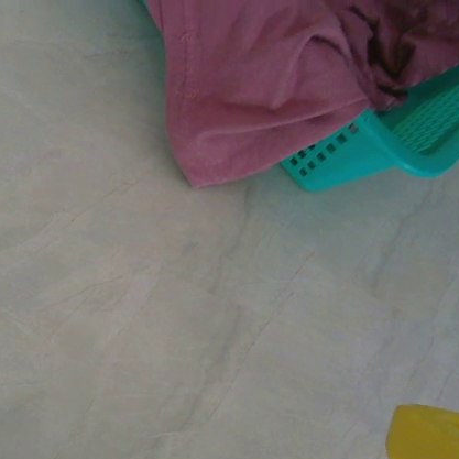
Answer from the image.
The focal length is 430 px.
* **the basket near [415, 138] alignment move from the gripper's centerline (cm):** right: 17.8 and up: 2.0
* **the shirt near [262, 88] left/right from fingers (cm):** right: 5.3
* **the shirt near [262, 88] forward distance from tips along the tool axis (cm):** 19.5
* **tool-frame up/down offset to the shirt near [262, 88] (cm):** up: 5.6
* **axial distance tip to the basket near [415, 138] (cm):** 24.8
